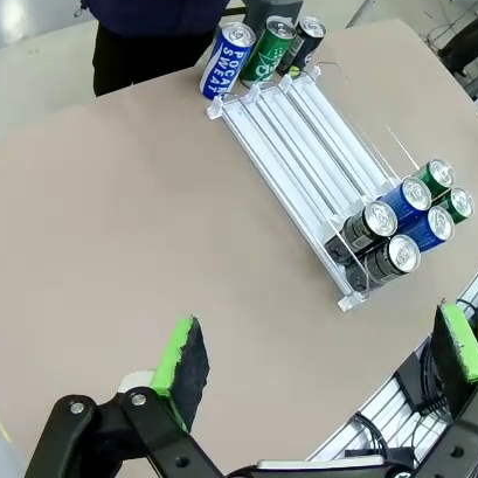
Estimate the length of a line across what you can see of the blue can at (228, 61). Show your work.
Real size ≈ 5.0 cm
Edges: (211, 54), (241, 68)
Size in pixels = sqrt((241 - 211)^2 + (68 - 54)^2) = 33 px
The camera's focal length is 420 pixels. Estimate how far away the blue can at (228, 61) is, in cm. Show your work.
Distance = focal length * real size / size in pixels = 420 * 5.0 / 33 = 63.6 cm
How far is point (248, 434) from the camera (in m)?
0.479
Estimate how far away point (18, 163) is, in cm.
49.7
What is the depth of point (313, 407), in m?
0.529
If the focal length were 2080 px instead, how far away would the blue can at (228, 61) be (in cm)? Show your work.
Distance = focal length * real size / size in pixels = 2080 * 5.0 / 33 = 315.2 cm
